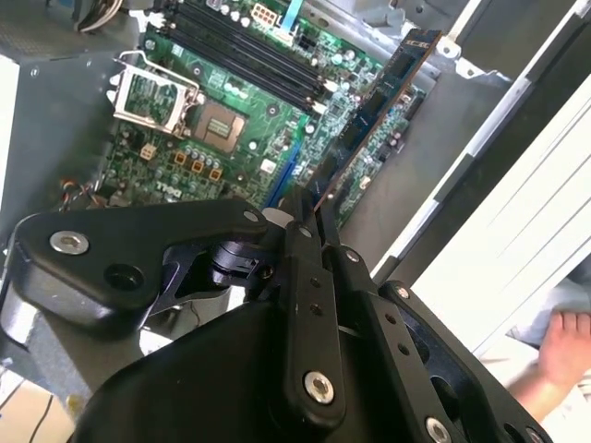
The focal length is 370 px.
| the spot at <139, 224> distance to camera | 8.4cm |
| the spot at <429, 283> distance from viewpoint | 45.4cm |
| distant one of the spot at <384, 219>, the spot at <483, 317> | The spot at <483, 317> |
